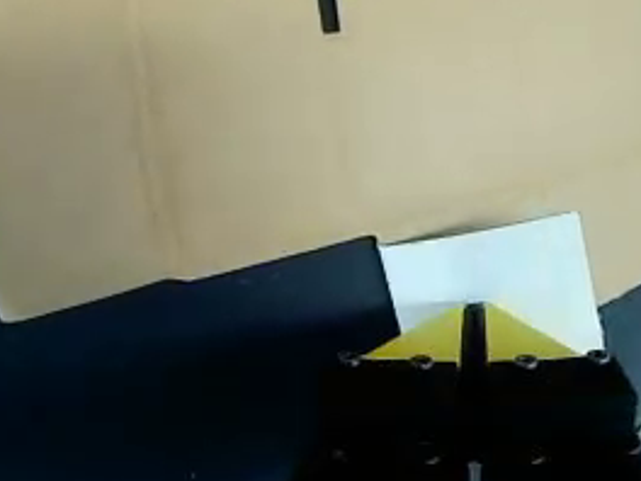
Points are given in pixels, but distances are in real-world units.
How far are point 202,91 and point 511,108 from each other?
0.074 metres

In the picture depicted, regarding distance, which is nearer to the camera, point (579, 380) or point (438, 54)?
point (579, 380)

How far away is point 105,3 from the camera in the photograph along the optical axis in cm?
9.5

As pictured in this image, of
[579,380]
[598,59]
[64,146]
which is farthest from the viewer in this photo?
[598,59]

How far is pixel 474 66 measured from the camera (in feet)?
0.373

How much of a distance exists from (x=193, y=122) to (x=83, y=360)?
5.8cm

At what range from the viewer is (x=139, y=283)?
10.3cm

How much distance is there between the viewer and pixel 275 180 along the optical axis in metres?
0.107

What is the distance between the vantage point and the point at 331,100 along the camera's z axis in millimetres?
108

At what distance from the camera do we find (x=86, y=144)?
0.097 meters

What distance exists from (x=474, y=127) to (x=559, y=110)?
0.027m

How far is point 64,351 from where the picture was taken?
0.103 metres

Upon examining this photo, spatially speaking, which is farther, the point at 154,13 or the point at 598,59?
the point at 598,59

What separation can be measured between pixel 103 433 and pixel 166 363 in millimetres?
26

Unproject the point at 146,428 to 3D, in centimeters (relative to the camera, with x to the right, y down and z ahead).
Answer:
(-4.2, 4.4, 10.8)

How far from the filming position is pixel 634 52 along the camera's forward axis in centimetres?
12.3

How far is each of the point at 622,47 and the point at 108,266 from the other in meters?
0.147

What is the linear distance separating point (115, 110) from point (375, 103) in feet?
0.186

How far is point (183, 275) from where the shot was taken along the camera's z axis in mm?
105

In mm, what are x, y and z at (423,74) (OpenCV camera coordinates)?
(23, -38, 111)

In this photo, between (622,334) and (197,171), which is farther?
(622,334)

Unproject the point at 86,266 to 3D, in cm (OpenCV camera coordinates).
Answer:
(-5.0, 0.8, 10.0)

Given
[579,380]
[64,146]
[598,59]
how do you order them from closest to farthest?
[579,380], [64,146], [598,59]
